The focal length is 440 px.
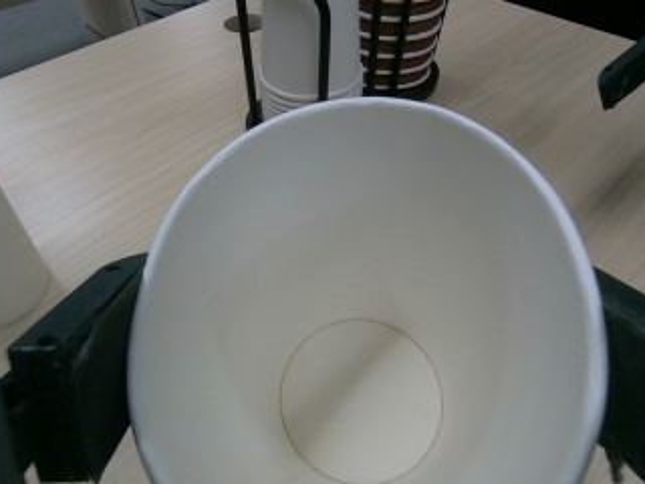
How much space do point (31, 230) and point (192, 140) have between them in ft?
0.447

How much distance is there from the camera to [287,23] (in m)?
0.264

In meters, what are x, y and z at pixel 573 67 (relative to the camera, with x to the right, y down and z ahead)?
(0.239, -0.166, 0.423)

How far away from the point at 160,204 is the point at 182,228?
0.796ft

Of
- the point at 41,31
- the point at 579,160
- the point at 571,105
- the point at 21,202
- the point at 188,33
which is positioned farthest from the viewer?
the point at 41,31

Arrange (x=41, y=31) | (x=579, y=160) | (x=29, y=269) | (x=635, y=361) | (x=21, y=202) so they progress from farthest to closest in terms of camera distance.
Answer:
(x=41, y=31) → (x=579, y=160) → (x=21, y=202) → (x=29, y=269) → (x=635, y=361)

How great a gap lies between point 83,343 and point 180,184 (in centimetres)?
27.5

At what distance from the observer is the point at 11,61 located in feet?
6.108

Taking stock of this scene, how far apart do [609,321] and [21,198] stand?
36.3cm

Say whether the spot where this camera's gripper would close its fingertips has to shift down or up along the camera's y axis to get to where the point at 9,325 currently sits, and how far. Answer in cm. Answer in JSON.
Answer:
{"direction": "down", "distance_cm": 4.1}

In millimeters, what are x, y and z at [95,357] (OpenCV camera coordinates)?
(-34, 18, 65)

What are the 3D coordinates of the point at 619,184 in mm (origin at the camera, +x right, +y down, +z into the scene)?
(214, -41, 321)

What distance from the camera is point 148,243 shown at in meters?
0.286

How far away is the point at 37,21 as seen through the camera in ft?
6.945

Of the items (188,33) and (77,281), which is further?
(188,33)

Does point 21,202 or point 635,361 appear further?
point 21,202

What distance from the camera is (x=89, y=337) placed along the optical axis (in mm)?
64

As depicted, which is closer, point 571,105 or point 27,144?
point 27,144

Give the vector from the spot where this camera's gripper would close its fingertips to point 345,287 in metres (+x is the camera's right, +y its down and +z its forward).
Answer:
(0.002, 0.007, 0.030)

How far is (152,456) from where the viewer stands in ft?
0.216

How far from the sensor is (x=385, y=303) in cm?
14.7

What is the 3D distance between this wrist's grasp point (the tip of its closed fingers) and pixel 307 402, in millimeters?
57

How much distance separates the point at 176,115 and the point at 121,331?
343 mm

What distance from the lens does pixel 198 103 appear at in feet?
1.279

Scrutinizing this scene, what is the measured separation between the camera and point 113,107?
1.274 ft

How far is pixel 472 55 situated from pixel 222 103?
25.2 centimetres

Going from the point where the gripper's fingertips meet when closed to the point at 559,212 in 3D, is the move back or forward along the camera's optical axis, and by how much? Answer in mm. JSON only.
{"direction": "back", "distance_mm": 40}
